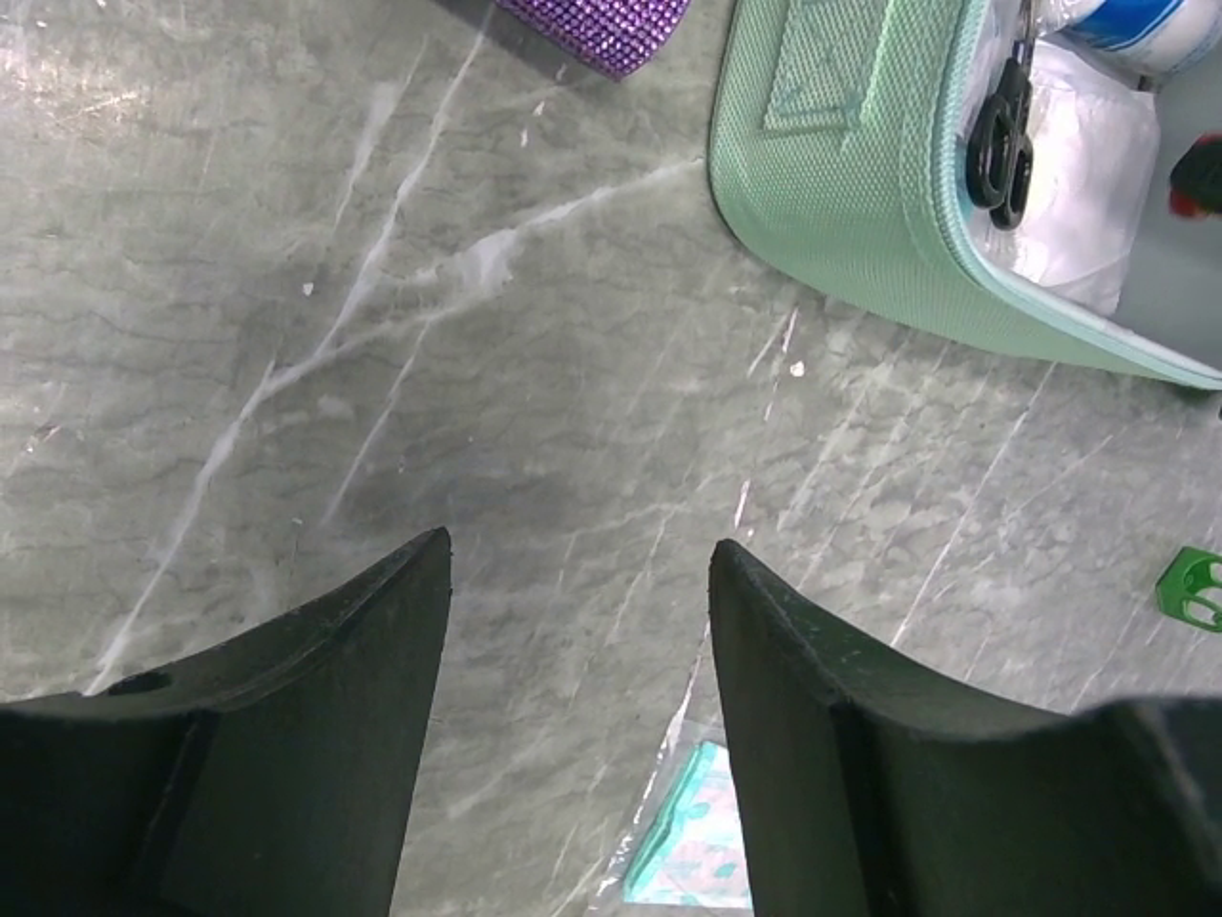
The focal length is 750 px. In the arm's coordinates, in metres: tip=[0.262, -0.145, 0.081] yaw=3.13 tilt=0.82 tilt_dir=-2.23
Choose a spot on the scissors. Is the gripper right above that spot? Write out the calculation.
Scissors: pixel (999, 144)
Going straight down, the gripper lands at: (449, 471)
Offset right in the image: about 0.173 m
Offset up in the image: about 0.095 m
Image right, in the arm's axes = (cos(yaw), sin(yaw)) = (cos(3.13), sin(3.13)) = (-1.000, 0.012)
Image up, in the arm's axes = (-sin(yaw), cos(yaw)) = (-0.012, -1.000)
Move = offset right * image right + offset up * image up = 0.173 * (-1.000, 0.012) + 0.095 * (-0.012, -1.000) = (-0.174, -0.093) m
New position = tip + move = (0.262, -0.145) + (-0.174, -0.093) = (0.088, -0.238) m
Distance to move = sqrt((-0.174)^2 + (-0.093)^2) = 0.197 m
Lined up (within 0.02 m)? 0.197 >= 0.02, so no
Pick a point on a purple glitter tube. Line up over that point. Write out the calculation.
Purple glitter tube: pixel (613, 37)
Going straight down, the gripper lands at: (449, 471)
Offset right in the image: about 0.031 m
Offset up in the image: about 0.106 m
Image right, in the arm's axes = (cos(yaw), sin(yaw)) = (cos(3.13), sin(3.13)) = (-1.000, 0.012)
Image up, in the arm's axes = (-sin(yaw), cos(yaw)) = (-0.012, -1.000)
Move = offset right * image right + offset up * image up = 0.031 * (-1.000, 0.012) + 0.106 * (-0.012, -1.000) = (-0.032, -0.106) m
New position = tip + move = (0.262, -0.145) + (-0.032, -0.106) = (0.230, -0.251) m
Distance to move = sqrt((-0.032)^2 + (-0.106)^2) = 0.111 m
Lined up already (within 0.02 m)? 0.111 >= 0.02, so no
